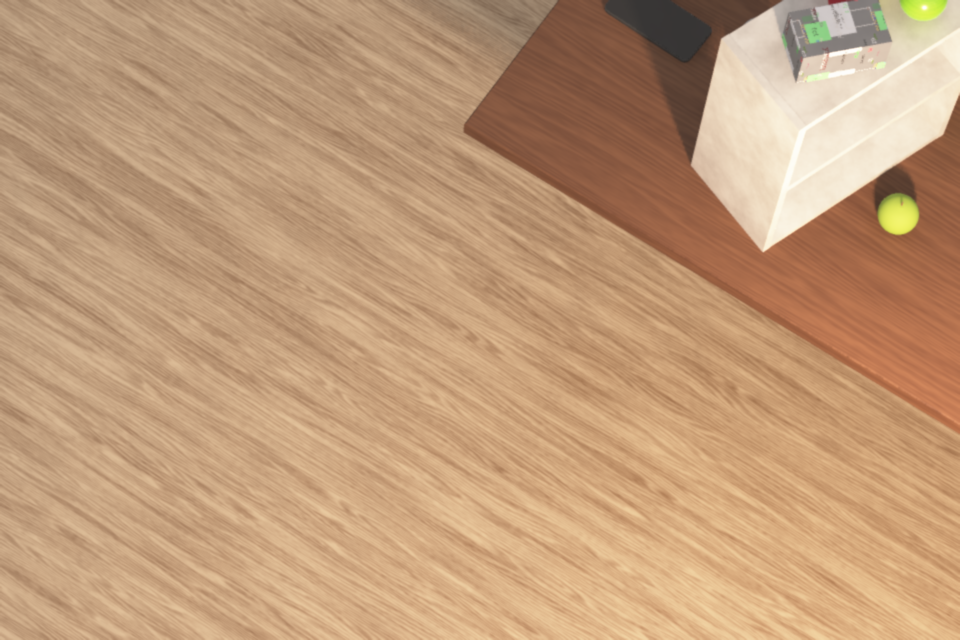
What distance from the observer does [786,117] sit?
4.219m

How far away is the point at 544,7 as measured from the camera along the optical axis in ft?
18.257

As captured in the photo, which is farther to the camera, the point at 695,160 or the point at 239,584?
the point at 239,584

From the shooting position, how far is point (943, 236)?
4579 millimetres

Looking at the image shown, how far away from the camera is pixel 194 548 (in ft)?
16.751

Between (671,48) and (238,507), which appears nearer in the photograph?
(671,48)

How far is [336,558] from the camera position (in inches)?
201.21

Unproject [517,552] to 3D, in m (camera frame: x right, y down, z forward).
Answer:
(0.062, 0.387, 5.130)

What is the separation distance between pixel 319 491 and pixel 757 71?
128.7 cm

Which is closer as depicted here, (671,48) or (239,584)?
(671,48)

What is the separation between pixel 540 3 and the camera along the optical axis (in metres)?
5.568

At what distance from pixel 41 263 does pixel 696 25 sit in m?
1.292

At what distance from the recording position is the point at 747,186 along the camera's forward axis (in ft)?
14.658

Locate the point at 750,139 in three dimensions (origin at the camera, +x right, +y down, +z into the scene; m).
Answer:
(0.383, -0.255, 4.366)

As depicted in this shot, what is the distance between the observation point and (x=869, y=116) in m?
4.433

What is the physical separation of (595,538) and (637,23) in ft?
3.065

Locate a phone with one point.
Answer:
(662, 25)

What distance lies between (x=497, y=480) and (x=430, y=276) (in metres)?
0.393
